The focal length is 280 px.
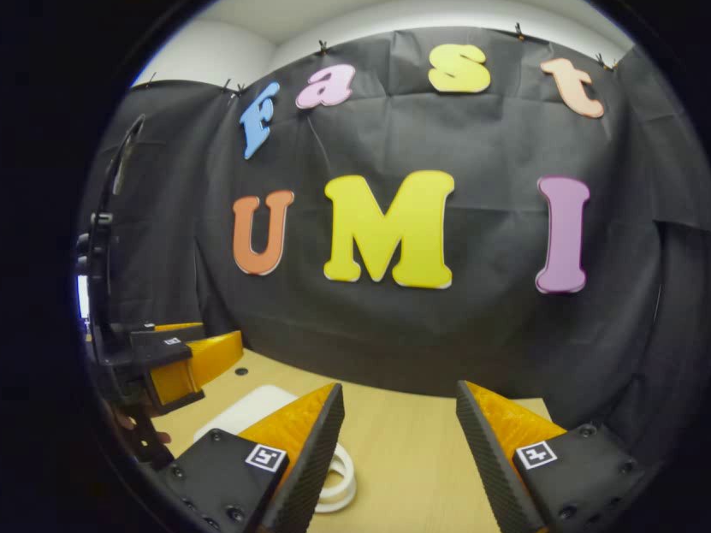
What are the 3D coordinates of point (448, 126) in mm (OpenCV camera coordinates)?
(217, -412, 606)

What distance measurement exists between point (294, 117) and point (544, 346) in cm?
106.3

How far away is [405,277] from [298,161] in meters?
0.52

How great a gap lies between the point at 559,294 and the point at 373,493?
646 mm

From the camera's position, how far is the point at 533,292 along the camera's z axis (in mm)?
562

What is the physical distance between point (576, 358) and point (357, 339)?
0.61 metres

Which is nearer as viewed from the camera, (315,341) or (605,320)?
(605,320)

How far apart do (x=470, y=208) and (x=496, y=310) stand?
28.5cm

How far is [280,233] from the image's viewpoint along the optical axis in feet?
2.66

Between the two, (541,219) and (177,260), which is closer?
(541,219)

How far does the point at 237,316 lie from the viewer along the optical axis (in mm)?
904

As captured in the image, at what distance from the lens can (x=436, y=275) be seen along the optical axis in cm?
65.5

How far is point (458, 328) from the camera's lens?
64.4cm

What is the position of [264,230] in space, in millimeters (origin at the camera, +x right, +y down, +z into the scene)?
(-278, -129, 828)

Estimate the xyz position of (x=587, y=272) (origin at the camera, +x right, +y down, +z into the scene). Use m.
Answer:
(0.554, -0.003, 0.512)

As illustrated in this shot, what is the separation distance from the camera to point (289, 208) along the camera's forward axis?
31.87 inches

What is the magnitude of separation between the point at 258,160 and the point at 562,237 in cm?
91.0

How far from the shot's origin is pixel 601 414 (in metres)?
0.49

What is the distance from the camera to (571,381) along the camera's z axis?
0.53 metres

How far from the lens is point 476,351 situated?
633mm
